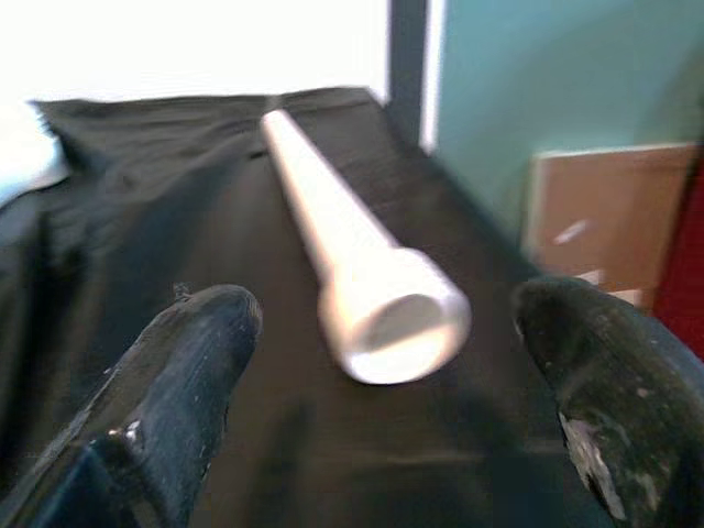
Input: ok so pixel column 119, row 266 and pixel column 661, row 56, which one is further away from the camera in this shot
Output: Pixel column 661, row 56
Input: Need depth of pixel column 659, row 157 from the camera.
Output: 82.9 cm
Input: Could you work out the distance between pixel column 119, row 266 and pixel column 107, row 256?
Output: 1.3 cm
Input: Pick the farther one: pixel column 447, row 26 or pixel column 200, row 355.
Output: Pixel column 447, row 26
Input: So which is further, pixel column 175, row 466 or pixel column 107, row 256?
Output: Pixel column 107, row 256
